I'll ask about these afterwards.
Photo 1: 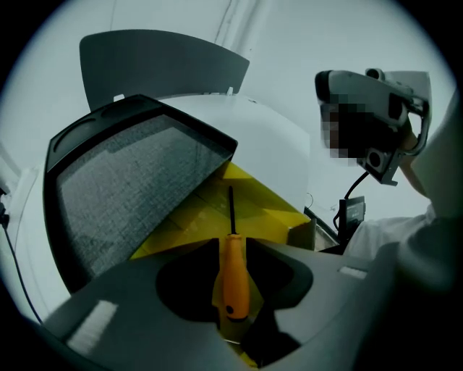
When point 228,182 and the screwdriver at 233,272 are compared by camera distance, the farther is point 228,182.
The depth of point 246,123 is 14.3 in.
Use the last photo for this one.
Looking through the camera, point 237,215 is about 6.1 in away.
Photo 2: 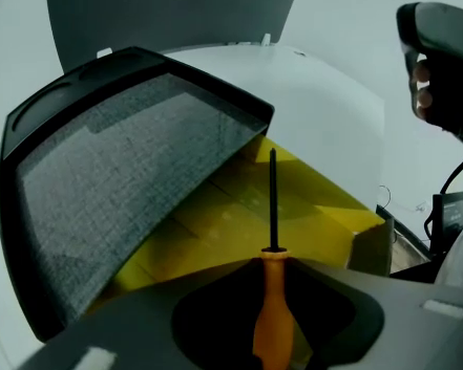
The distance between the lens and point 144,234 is 3.1 in.
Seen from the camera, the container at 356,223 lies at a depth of 5.0 in.
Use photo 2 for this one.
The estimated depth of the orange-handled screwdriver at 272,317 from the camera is 3.8 in.
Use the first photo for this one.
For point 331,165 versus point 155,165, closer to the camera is point 155,165.
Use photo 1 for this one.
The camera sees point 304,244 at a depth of 4.6 in.
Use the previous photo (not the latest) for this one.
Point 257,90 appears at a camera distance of 26.9 in.
